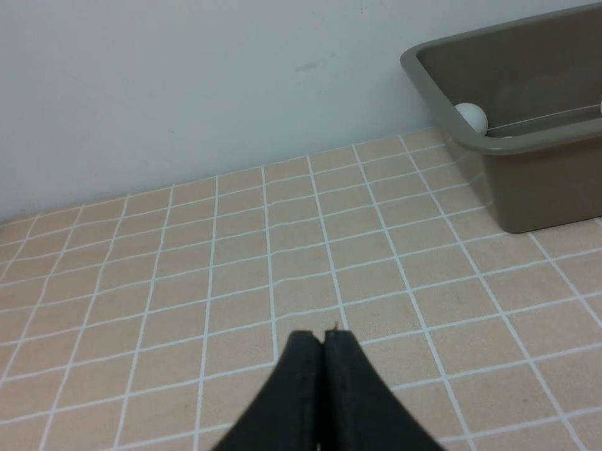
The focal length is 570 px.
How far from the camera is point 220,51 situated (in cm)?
53.2

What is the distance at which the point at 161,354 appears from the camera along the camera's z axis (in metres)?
0.379

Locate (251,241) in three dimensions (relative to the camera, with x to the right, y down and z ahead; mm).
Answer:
(-41, 13, 472)

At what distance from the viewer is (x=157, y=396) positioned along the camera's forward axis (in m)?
0.348

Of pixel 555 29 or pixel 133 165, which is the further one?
pixel 133 165

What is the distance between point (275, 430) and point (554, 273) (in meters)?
0.333

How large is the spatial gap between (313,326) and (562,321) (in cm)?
15.1

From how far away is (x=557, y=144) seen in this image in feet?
1.102

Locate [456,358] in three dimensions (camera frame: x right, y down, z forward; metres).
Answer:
(0.089, 0.077, 0.324)

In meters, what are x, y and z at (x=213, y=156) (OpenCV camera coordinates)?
(-0.091, -0.072, 0.590)

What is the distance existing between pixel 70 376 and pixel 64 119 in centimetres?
28.2

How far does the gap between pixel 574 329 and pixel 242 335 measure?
204mm

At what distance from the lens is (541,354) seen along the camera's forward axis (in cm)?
31.4

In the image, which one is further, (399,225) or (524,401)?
(399,225)

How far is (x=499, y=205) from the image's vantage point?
0.390 meters

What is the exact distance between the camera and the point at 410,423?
8.1cm

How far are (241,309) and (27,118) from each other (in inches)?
12.36

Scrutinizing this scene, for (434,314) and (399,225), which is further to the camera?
(399,225)

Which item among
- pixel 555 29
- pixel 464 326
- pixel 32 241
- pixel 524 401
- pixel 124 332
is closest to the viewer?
pixel 524 401

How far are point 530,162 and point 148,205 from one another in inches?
14.32

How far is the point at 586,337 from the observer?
31.8 centimetres

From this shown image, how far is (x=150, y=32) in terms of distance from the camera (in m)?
0.518

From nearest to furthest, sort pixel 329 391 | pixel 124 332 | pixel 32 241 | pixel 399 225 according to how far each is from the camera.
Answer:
1. pixel 329 391
2. pixel 124 332
3. pixel 399 225
4. pixel 32 241
